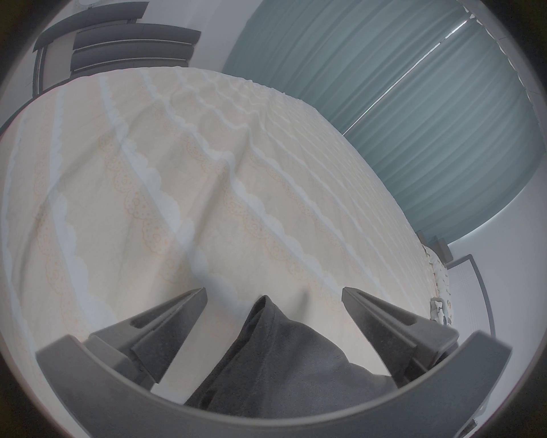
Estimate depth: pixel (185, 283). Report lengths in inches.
Around 3.2 inches.
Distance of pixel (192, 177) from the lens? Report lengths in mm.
Pixel (192, 177) sits about 123 millimetres away.
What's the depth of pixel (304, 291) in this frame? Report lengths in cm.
It's about 13.2 centimetres away.
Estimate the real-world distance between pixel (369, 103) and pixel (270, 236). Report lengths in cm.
About 149.5 centimetres, straight-line.
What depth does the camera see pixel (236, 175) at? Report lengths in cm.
That's 15.4 centimetres.
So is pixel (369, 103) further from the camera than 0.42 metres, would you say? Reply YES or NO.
YES
